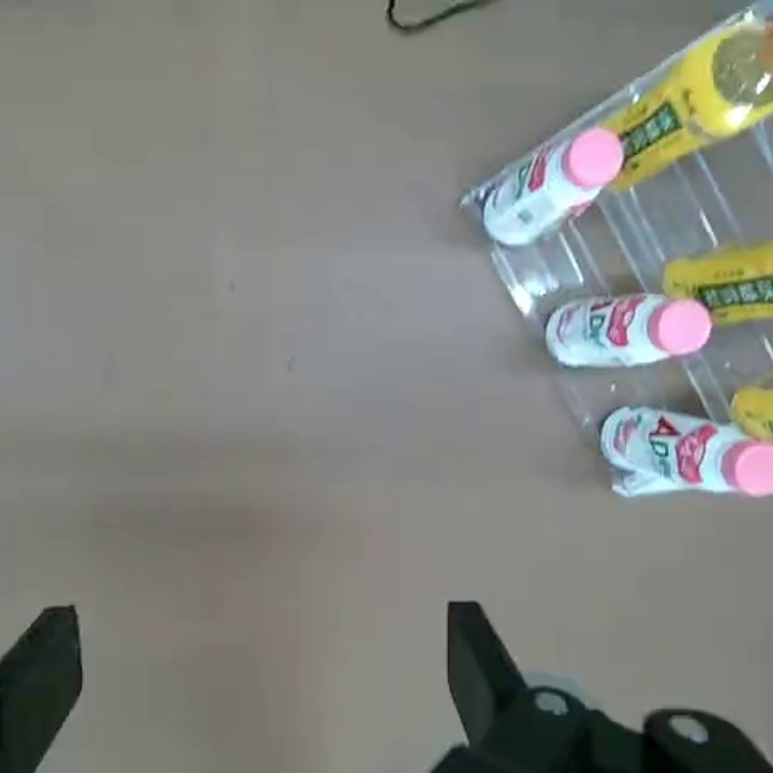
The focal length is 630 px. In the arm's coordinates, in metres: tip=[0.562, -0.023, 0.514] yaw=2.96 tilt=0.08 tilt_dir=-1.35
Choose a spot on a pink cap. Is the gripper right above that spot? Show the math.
Pink cap: pixel (593, 161)
Spot straight below the gripper: (312, 420)
Error right in the image ≈ 0.210 m
Error up in the image ≈ 0.203 m
Image right, in the arm's axes = (cos(yaw), sin(yaw)) = (cos(2.96), sin(2.96)) = (-0.984, 0.181)
Image up, in the arm's axes = (-sin(yaw), cos(yaw)) = (-0.181, -0.984)
Move = error right · image right + error up · image up = 0.210 · (-0.984, 0.181) + 0.203 · (-0.181, -0.984) = (-0.243, -0.162) m
New position = tip + move = (0.562, -0.023) + (-0.243, -0.162) = (0.319, -0.185) m
Length of the move = √((-0.243)² + (-0.162)²) = 0.292 m
Lined up (within 0.02 m)? 0.292 ≥ 0.02, so no
